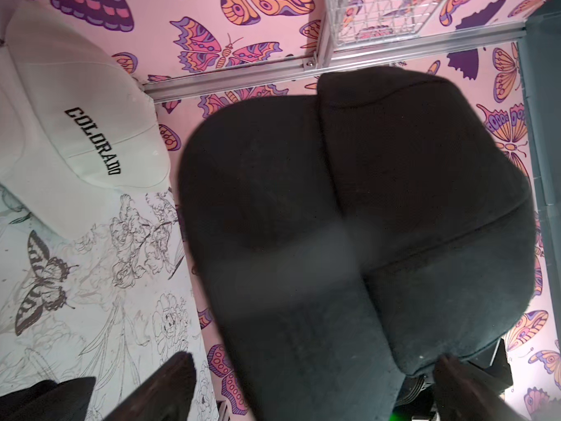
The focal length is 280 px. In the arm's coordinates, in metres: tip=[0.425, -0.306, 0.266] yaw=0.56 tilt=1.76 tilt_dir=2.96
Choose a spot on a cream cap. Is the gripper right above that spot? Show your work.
Cream cap: at (92, 140)
Going straight down, the gripper lands: left of the image
Error right in the image: about -0.248 m (as if seen from straight overhead; perspective puts the point's pixel right of the landing spot)
Error up in the image: about 0.148 m
Image right, in the arm's axes = (cos(yaw), sin(yaw)) = (cos(0.56), sin(0.56)) = (0.847, 0.531)
Image up, in the arm's axes = (-sin(yaw), cos(yaw)) = (-0.531, 0.847)
Move = error right * image right + error up * image up = -0.248 * (0.847, 0.531) + 0.148 * (-0.531, 0.847) = (-0.289, -0.006) m
Goal = tip + move = (0.425, -0.306) + (-0.289, -0.006) = (0.136, -0.312) m
Distance to move = sqrt((-0.289)^2 + (-0.006)^2) = 0.289 m
Lined up (within 0.02 m)? 0.289 >= 0.02, so no
